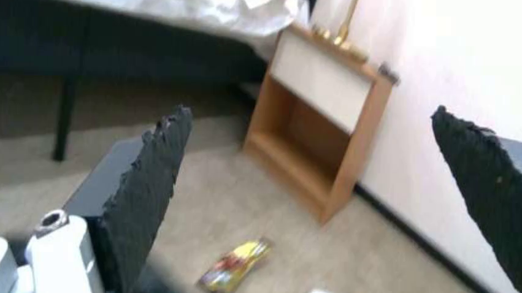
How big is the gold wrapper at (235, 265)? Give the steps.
True span ≈ 18.5 cm
Edges: (208, 292), (265, 238)
Span in pixels = √((265 − 208)² + (292 − 238)²) = 79 px
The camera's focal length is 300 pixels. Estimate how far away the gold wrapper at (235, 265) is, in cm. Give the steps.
Depth = focal length × true span / span in pixels = 300 × 18.5 / 79 = 70.3 cm
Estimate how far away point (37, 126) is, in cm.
79.6
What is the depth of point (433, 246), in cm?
120.0
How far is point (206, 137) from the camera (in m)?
1.152
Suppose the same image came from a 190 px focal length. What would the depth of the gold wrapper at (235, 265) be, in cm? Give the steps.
Depth = focal length × true span / span in pixels = 190 × 18.5 / 79 = 44.5 cm
